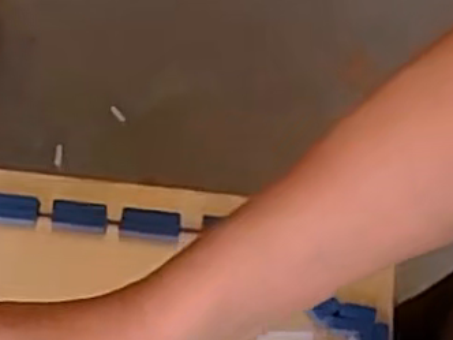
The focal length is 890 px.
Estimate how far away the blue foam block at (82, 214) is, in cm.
58.2
